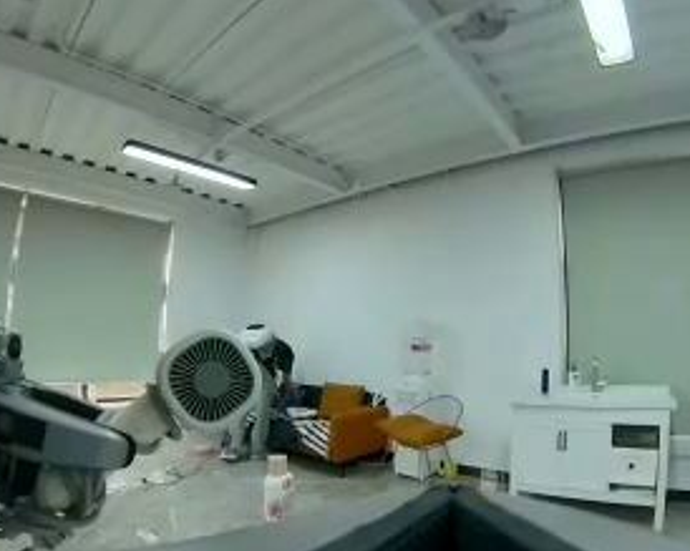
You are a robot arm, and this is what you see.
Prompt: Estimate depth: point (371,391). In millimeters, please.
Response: 3572 mm.

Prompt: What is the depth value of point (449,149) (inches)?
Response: 124 in.

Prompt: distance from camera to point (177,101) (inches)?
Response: 111 in.

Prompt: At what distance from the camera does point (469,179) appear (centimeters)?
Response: 320 cm.

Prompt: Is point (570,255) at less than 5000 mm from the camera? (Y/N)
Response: Y.

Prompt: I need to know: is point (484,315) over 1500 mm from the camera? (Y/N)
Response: Y.

